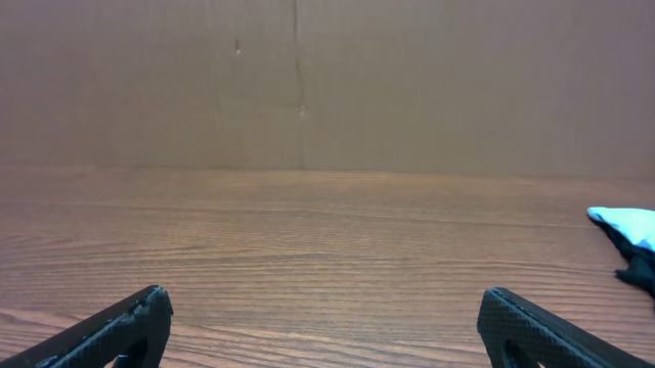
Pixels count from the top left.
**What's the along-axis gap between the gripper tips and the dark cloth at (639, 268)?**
216 millimeters.

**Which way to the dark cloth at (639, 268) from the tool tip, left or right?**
Right.

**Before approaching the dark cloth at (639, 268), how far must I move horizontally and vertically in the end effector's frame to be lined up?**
Right: 338 millimeters / down: 160 millimeters.

